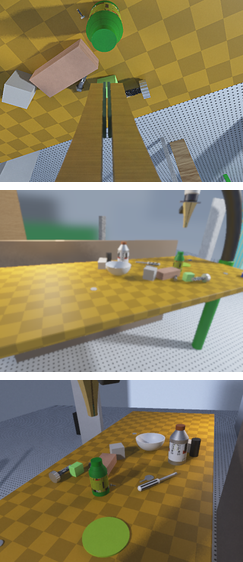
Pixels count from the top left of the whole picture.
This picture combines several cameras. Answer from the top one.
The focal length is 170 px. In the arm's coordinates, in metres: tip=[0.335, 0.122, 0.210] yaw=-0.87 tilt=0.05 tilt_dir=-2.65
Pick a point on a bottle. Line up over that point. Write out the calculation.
Bottle: at (104, 26)
Where the gripper would land: (107, 15)
Gap right in the picture: about -0.003 m
Gap up in the picture: about -0.007 m
Picture right, in the arm's axes = (cos(yaw), sin(yaw)) = (cos(-0.87), sin(-0.87)) = (0.645, -0.764)
Picture up, in the arm's axes = (-sin(yaw), cos(yaw)) = (0.764, 0.645)
Move = gap right * picture right + gap up * picture up = -0.003 * (0.645, -0.764) + (-0.007) * (0.764, 0.645) = (-0.007, -0.002) m
New position = tip + move = (0.335, 0.122) + (-0.007, -0.002) = (0.328, 0.120) m
Length of the move = sqrt((-0.007)^2 + (-0.002)^2) = 0.007 m
Lined up before the move (within 0.02 m)? 0.007 < 0.02, so yes
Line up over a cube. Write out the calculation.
Cube: at (19, 90)
Where the gripper would land: (107, 15)
Gap right in the picture: about -0.163 m
Gap up in the picture: about -0.144 m
Picture right, in the arm's axes = (cos(yaw), sin(yaw)) = (cos(-0.87), sin(-0.87)) = (0.645, -0.764)
Picture up, in the arm's axes = (-sin(yaw), cos(yaw)) = (0.764, 0.645)
Move = gap right * picture right + gap up * picture up = -0.163 * (0.645, -0.764) + (-0.144) * (0.764, 0.645) = (-0.215, 0.032) m
New position = tip + move = (0.335, 0.122) + (-0.215, 0.032) = (0.120, 0.154) m
Length of the move = sqrt((-0.215)^2 + 0.032^2) = 0.217 m
Lined up before the move (within 0.02 m)? 0.217 >= 0.02, so no
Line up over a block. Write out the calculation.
Block: at (65, 68)
Where the gripper would land: (107, 15)
Gap right in the picture: about -0.076 m
Gap up in the picture: about -0.107 m
Picture right, in the arm's axes = (cos(yaw), sin(yaw)) = (cos(-0.87), sin(-0.87)) = (0.645, -0.764)
Picture up, in the arm's axes = (-sin(yaw), cos(yaw)) = (0.764, 0.645)
Move = gap right * picture right + gap up * picture up = -0.076 * (0.645, -0.764) + (-0.107) * (0.764, 0.645) = (-0.131, -0.011) m
New position = tip + move = (0.335, 0.122) + (-0.131, -0.011) = (0.204, 0.111) m
Length of the move = sqrt((-0.131)^2 + (-0.011)^2) = 0.131 m
Lined up before the move (within 0.02 m)? 0.131 >= 0.02, so no
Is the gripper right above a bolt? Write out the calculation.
Bolt: at (82, 16)
Where the gripper would land: (107, 15)
Gap right in the picture: about -0.041 m
Gap up in the picture: about -0.021 m
Picture right, in the arm's axes = (cos(yaw), sin(yaw)) = (cos(-0.87), sin(-0.87)) = (0.645, -0.764)
Picture up, in the arm's axes = (-sin(yaw), cos(yaw)) = (0.764, 0.645)
Move = gap right * picture right + gap up * picture up = -0.041 * (0.645, -0.764) + (-0.021) * (0.764, 0.645) = (-0.042, 0.018) m
New position = tip + move = (0.335, 0.122) + (-0.042, 0.018) = (0.293, 0.140) m
Length of the move = sqrt((-0.042)^2 + 0.018^2) = 0.046 m
Lined up (within 0.02 m)? 0.046 >= 0.02, so no
